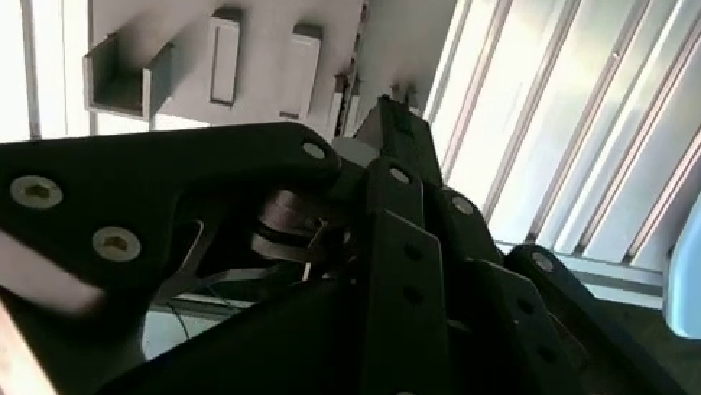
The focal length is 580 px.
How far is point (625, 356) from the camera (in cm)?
10.4
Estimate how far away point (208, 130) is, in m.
0.106
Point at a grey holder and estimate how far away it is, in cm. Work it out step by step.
Location: (120, 90)
Opposite edges: (83, 69), (169, 83)
Span in the image = √((169 − 83)² + (83 − 69)²) = 87 px
Real span ≈ 4.7 cm
Distance = focal length × real span ÷ span in the image = 580 × 4.7 ÷ 87 = 31.3 cm
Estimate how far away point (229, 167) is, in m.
0.100
